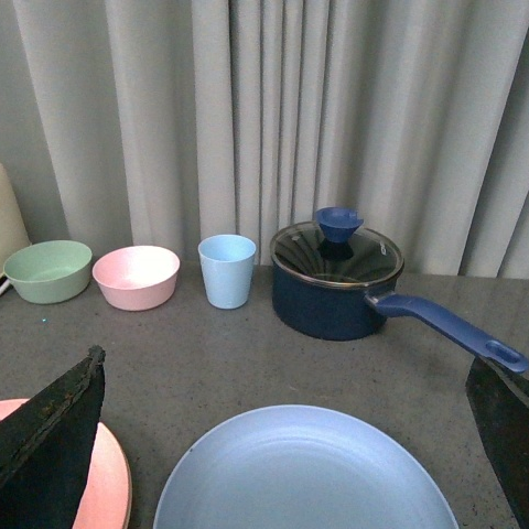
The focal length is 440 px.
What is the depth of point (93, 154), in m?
0.660
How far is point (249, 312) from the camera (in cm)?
59.8
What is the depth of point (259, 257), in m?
0.703
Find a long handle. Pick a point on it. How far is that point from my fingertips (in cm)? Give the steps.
Where the fingertips would meet: pixel (280, 368), depth ≈ 10.0 cm
Long handle: pixel (391, 305), depth ≈ 47.6 cm
Forward = object depth − fingertip depth = 47.6 − 10.0 = 37.6 cm
Right of the fingertips ≈ 15.0 cm
Down from the fingertips ≈ 1.7 cm
Distance = √(forward² + right² + down²) = √(37.6² + 15.0² + 1.7²) = 40.5 cm
